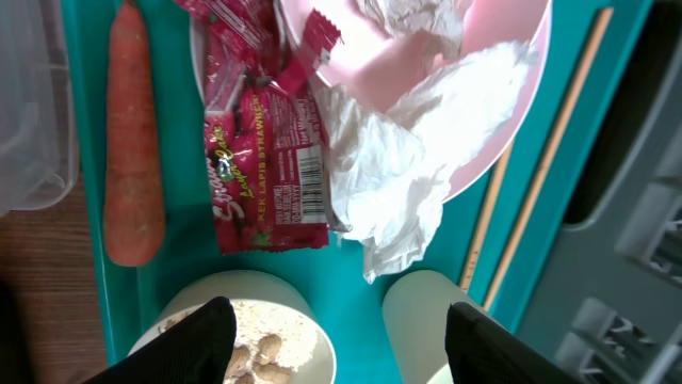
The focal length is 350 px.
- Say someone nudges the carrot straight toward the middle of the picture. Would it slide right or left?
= right
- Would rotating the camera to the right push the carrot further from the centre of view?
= yes
